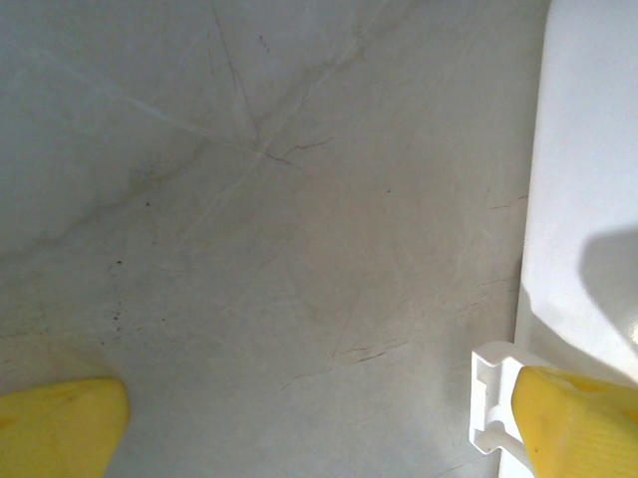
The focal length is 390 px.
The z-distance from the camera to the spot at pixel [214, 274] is 0.085 m.
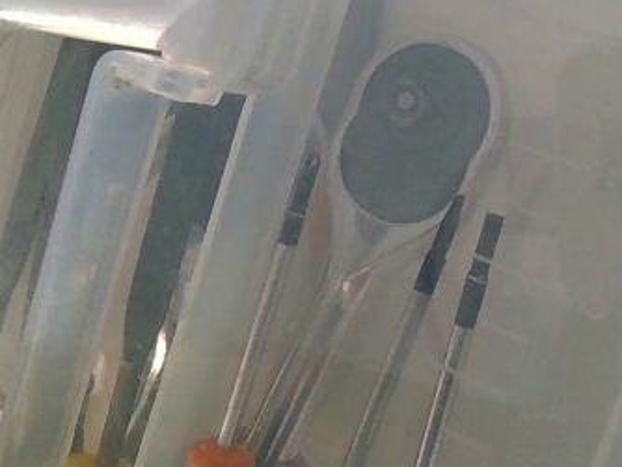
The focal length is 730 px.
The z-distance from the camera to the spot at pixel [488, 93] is 0.176 m.
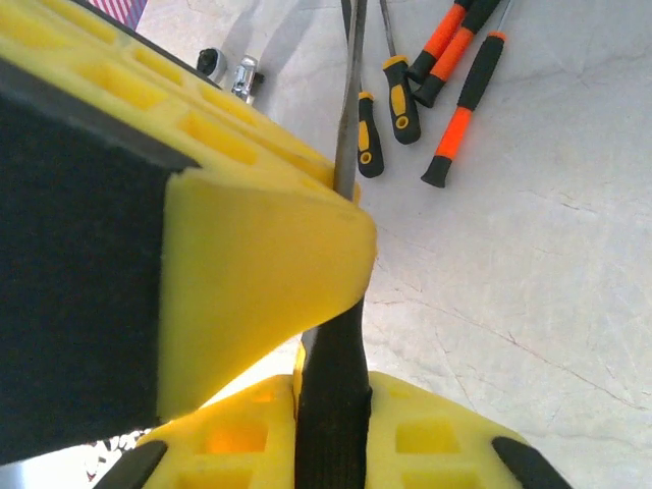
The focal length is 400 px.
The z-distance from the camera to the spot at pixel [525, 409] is 0.217 m.
